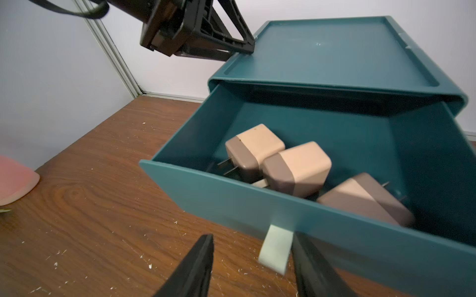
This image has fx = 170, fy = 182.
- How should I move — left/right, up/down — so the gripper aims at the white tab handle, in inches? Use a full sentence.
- In the wrist camera view, aligning the jaws with the white tab handle takes a move of 0.7 in to the right and 0.1 in down.
